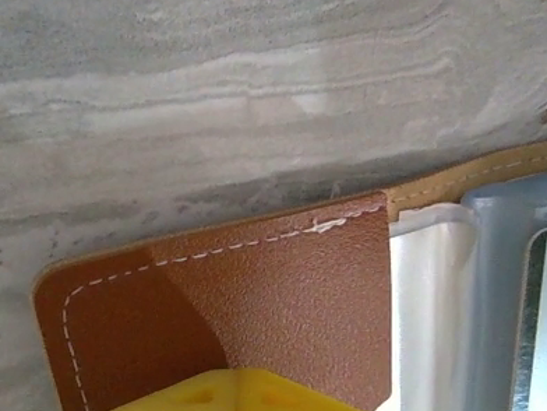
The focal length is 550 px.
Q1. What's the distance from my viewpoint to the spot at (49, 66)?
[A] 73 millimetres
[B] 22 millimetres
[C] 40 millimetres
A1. A

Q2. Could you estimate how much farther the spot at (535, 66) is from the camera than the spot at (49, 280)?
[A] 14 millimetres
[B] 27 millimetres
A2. B

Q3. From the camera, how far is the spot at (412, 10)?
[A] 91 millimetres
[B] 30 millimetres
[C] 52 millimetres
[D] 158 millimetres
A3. A

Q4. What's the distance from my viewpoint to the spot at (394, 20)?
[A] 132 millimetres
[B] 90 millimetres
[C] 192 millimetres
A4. B

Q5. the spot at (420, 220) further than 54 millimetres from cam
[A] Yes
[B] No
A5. A

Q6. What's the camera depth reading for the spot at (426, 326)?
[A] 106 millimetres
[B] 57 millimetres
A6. A

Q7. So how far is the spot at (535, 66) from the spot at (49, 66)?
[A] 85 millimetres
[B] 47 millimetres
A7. A

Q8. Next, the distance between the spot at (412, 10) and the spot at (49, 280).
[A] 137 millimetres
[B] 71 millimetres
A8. B

